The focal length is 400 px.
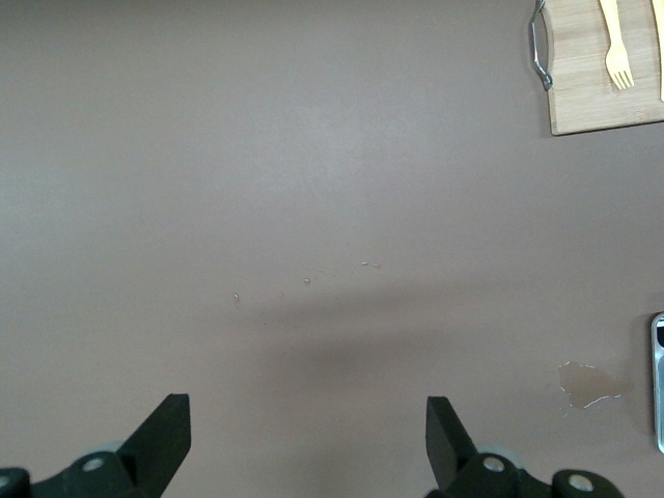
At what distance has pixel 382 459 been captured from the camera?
58.9cm

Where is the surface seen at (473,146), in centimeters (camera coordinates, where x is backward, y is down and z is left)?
(-53.0, -14.1, -18.3)

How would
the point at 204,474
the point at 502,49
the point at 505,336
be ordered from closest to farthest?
the point at 502,49
the point at 505,336
the point at 204,474

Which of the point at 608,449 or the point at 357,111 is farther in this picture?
the point at 608,449

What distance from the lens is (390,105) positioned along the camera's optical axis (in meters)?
0.527

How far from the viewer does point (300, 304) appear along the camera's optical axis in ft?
1.855

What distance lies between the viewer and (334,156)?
538 mm

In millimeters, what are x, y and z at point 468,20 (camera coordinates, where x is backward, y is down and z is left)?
(-510, -299, -170)

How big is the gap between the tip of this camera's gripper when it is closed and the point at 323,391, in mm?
438

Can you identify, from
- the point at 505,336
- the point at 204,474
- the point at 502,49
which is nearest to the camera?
the point at 502,49

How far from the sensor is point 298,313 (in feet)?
1.861

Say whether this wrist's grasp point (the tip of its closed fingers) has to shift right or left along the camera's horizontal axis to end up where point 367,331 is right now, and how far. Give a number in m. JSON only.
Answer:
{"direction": "right", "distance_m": 0.056}

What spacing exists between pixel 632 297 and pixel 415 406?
334 millimetres

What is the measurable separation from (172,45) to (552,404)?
28.36 inches

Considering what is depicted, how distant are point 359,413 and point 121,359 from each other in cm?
35.7

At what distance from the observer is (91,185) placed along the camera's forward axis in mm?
555

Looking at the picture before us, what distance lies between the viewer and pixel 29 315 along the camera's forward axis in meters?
0.583

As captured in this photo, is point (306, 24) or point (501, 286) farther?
point (501, 286)

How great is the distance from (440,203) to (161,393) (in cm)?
48.6

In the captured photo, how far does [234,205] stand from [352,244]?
16.9cm

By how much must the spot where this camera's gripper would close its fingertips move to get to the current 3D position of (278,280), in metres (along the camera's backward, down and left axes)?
(-0.398, -0.024, 0.069)

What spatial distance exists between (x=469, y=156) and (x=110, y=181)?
49.1 cm

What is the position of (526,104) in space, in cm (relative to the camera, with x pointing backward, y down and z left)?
(-52.0, -19.5, -24.9)

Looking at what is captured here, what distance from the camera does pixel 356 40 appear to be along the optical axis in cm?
51.8

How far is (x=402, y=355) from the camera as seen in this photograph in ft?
1.867

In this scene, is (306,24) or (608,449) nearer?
(306,24)

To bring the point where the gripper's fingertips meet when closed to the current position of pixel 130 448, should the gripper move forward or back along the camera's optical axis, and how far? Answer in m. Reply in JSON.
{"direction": "back", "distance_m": 0.050}
